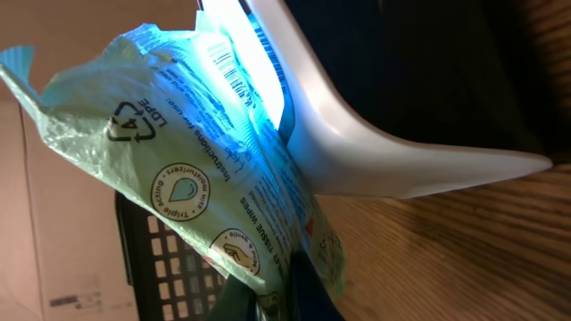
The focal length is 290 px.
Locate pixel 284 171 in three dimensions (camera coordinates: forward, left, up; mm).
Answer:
(93, 0, -4)

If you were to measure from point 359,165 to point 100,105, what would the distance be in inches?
2.57

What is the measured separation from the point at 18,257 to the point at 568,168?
4.008ft

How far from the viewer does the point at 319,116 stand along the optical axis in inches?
2.59

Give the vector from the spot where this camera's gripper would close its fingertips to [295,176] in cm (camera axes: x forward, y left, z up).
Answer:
(0.3, -0.4, 2.9)

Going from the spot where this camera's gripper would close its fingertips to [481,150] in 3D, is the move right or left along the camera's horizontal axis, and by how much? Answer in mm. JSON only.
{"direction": "right", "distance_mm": 45}

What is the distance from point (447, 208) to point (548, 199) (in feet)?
0.14

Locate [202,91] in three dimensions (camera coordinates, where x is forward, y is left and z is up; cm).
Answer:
(8.1, 2.3, 1.9)

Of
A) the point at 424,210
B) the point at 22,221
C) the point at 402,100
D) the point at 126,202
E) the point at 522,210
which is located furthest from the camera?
the point at 22,221

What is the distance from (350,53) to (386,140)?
0.066 feet

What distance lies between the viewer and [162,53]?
0.08 meters

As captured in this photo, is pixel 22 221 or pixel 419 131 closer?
pixel 419 131

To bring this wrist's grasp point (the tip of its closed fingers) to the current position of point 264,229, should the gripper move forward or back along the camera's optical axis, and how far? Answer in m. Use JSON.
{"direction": "back", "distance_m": 0.020}

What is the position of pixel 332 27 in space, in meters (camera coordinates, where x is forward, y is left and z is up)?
(0.062, -0.011, 0.029)

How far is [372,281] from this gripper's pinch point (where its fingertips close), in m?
0.13

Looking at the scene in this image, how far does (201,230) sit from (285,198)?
0.03 m

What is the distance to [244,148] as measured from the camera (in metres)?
0.08

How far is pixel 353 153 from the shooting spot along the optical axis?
69 mm

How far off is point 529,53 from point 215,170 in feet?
0.29

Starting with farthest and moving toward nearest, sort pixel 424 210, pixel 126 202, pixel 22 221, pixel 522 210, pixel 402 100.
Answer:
pixel 22 221 → pixel 126 202 → pixel 424 210 → pixel 522 210 → pixel 402 100

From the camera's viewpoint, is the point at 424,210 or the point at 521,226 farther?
the point at 424,210

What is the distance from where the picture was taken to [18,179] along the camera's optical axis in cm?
84.4

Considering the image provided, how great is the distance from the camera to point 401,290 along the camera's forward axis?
16.2cm

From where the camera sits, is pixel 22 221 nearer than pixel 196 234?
No

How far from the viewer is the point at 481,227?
0.10m

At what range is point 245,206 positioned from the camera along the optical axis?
2.91 inches

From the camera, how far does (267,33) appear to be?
0.224 ft
